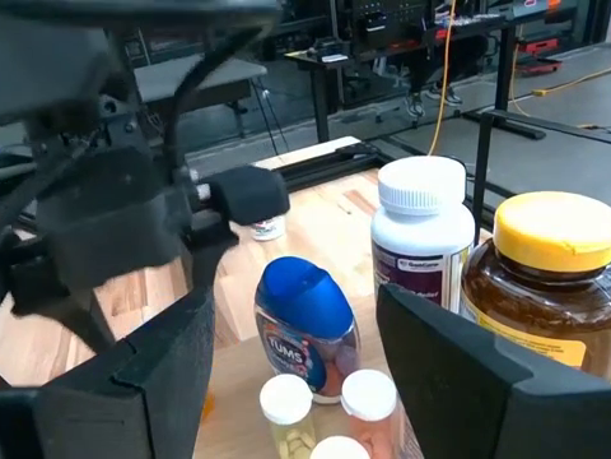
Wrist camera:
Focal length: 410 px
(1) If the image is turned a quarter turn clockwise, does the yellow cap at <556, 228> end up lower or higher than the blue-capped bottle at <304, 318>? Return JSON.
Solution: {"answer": "lower"}
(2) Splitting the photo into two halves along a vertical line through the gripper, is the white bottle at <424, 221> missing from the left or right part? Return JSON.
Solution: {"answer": "left"}
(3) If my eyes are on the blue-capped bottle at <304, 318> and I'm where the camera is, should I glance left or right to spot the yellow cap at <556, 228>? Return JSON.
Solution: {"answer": "right"}
